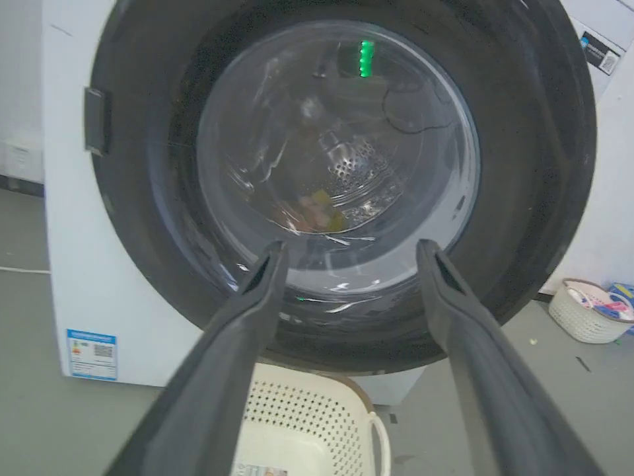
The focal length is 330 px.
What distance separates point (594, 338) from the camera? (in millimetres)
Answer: 1110 mm
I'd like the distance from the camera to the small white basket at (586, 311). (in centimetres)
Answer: 109.7 cm
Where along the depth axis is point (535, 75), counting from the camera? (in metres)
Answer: 0.278 m
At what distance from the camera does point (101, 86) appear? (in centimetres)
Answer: 31.2 cm
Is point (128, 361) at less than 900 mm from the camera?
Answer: yes
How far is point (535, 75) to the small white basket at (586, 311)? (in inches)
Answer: 48.4 in
